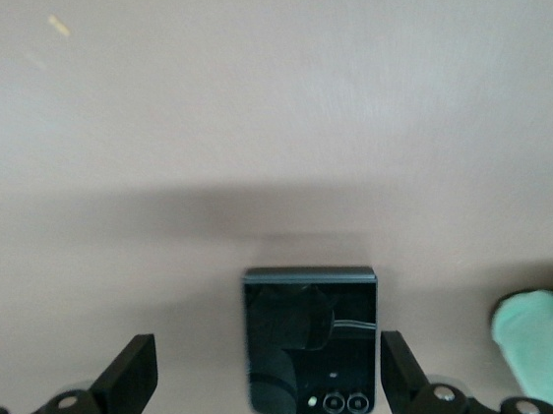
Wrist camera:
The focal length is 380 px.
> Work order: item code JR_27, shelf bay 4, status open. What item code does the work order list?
The item code is JR_27.
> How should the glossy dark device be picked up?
Gently, by its side edges.
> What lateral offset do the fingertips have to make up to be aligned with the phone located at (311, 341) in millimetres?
20 millimeters to the right
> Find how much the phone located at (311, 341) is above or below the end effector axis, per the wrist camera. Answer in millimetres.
16 millimeters down
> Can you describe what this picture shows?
A dark, glossy phone-like device with camera lenses lies on a pale surface between two black gripper fingers, with a mint-green object at the right edge.
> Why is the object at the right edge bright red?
It isn't red; it's mint green.
